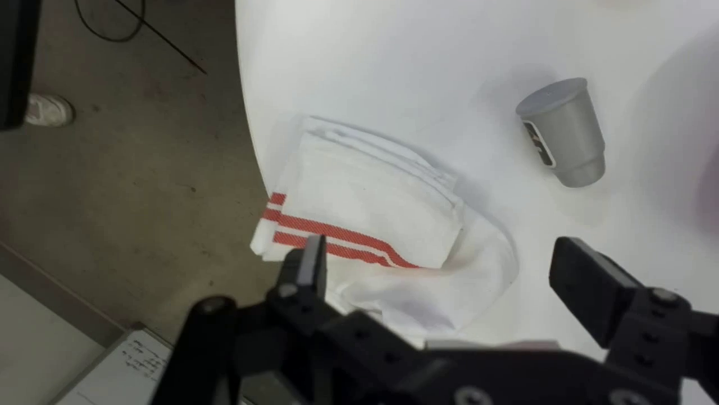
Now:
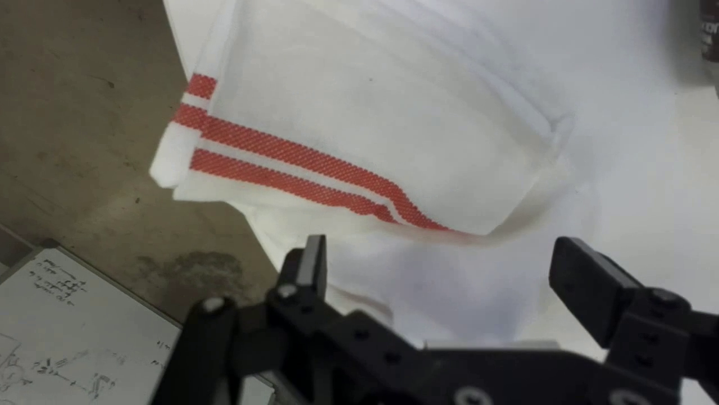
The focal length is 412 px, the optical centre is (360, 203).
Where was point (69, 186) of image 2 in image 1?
[156, 274]
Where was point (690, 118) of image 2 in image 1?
[552, 196]
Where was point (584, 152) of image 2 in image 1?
[495, 220]
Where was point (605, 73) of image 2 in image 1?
[494, 175]
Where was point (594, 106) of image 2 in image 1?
[493, 193]
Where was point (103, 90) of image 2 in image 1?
[187, 194]
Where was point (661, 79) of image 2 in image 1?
[527, 176]
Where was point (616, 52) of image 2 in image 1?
[497, 163]
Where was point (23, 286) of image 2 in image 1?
[116, 364]
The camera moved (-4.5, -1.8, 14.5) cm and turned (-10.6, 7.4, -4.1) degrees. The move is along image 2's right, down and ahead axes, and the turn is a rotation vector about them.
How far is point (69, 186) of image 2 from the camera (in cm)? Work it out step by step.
In image 1: (156, 274)
Lens distortion: small
Without the rotation = (156, 274) rotated by (10.6, -7.4, 4.1) degrees = (86, 182)
Shift in x = 86 - 69 = 17 px
Pixels from centre = 86 - 360 = -274 px
Depth = (focal length × move right - pixels from centre × move ahead) / shift = (412 × (-4.5) - (-274) × 14.5) / 17 = (-1854 - (-3973)) / 17 = 2119 / 17 = 124.6 cm
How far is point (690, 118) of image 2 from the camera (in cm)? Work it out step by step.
In image 1: (552, 196)
Lens distortion: small
Without the rotation = (552, 196) rotated by (10.6, -7.4, 4.1) degrees = (496, 132)
Shift in x = 496 - 690 = -194 px
Pixels from centre = 496 - 360 = 136 px
Depth = (focal length × move right - pixels from centre × move ahead) / shift = (412 × (-4.5) - 136 × 14.5) / (-194) = (-1854 - 1972) / (-194) = -3826 / (-194) = 19.7 cm
